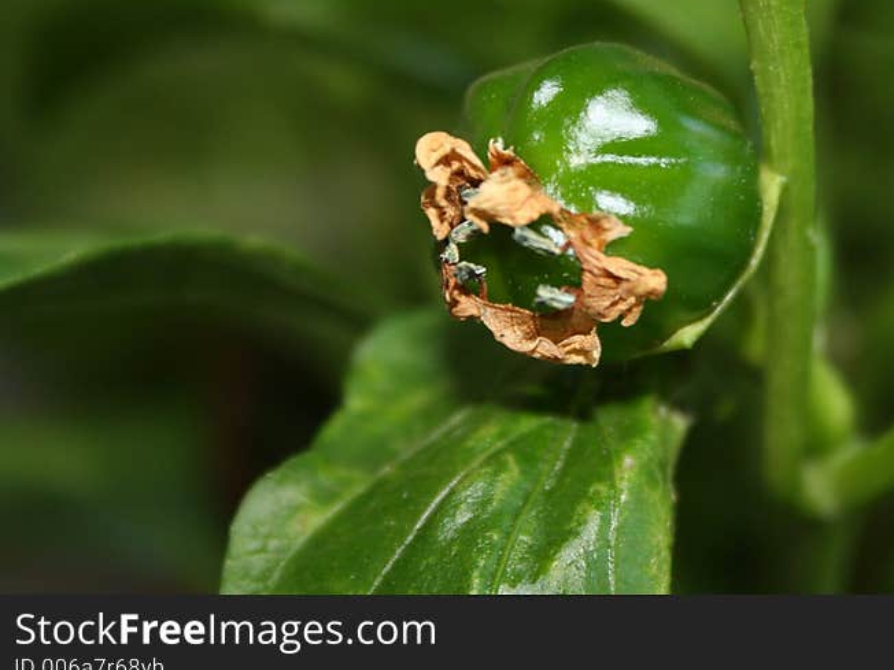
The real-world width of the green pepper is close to 19 millimetres.
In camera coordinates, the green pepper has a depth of 123 millimetres.
